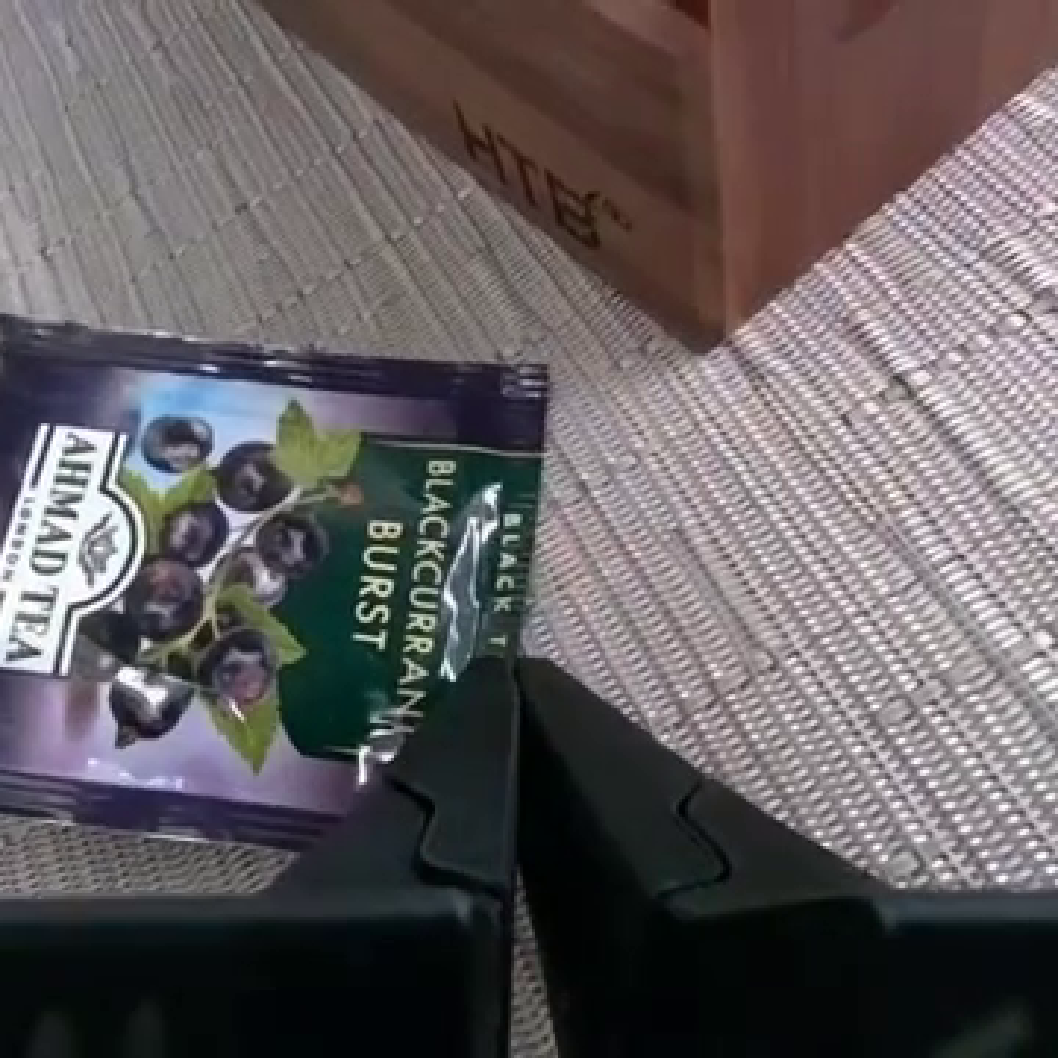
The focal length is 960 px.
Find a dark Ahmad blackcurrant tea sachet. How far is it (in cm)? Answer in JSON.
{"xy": [230, 571], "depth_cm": 12.1}
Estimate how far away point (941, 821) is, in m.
0.097
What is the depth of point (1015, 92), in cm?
12.8
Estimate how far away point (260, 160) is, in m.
0.167
